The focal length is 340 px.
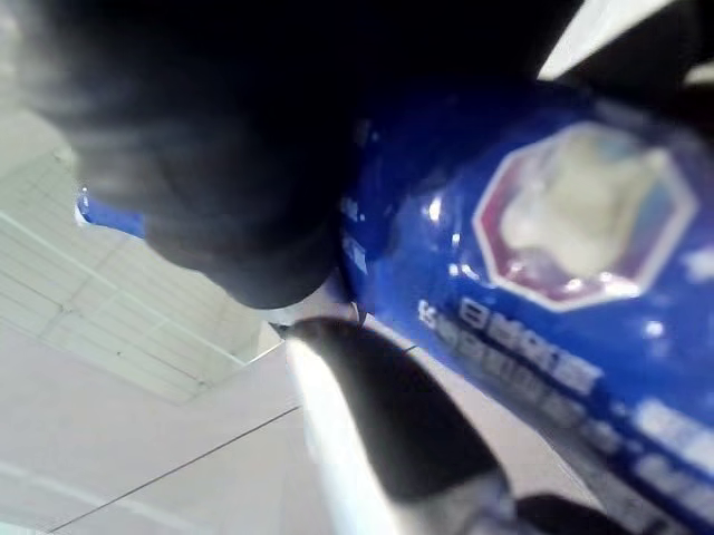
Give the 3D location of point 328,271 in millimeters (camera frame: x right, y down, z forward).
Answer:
(-5, -2, 87)

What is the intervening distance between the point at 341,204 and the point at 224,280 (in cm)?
3.5

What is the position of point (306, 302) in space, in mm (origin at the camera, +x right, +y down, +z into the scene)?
(-11, 7, 91)

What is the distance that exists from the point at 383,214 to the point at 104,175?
5.2 cm

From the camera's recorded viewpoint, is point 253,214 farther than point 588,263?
Yes

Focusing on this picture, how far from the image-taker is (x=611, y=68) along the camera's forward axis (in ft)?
0.22

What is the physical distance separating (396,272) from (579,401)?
38 millimetres

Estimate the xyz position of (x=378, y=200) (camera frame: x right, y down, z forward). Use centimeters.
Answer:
(0.6, -1.6, 6.9)

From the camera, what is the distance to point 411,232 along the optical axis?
6.5cm

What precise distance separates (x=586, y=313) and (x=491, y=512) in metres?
0.03

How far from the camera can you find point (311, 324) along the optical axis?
73 millimetres

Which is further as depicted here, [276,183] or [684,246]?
[276,183]

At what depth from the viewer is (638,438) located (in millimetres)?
48

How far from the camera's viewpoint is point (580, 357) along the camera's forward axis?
0.165 feet

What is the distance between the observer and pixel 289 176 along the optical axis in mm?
66

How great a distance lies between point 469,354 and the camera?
0.07 meters

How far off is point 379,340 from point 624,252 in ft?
0.14

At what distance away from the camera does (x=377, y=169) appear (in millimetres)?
68

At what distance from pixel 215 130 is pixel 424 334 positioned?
2.20 inches

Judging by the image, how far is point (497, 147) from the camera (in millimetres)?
54
